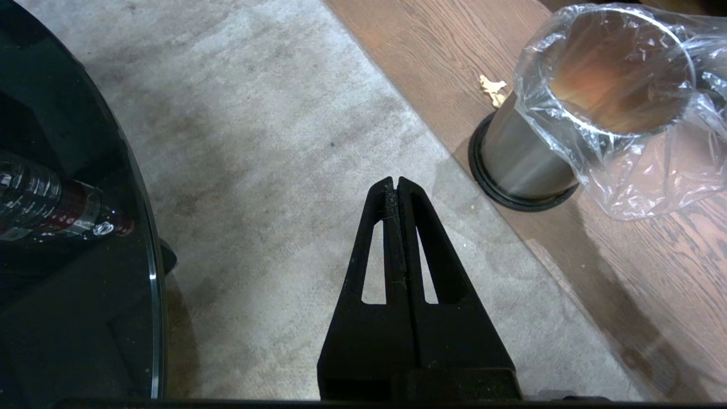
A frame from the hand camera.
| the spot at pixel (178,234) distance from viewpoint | 75 cm |
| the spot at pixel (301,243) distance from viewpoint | 74 cm |
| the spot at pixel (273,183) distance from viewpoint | 78 cm |
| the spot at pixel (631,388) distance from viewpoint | 66 cm |
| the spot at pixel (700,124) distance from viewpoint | 45 cm |
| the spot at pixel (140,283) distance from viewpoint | 29 cm |
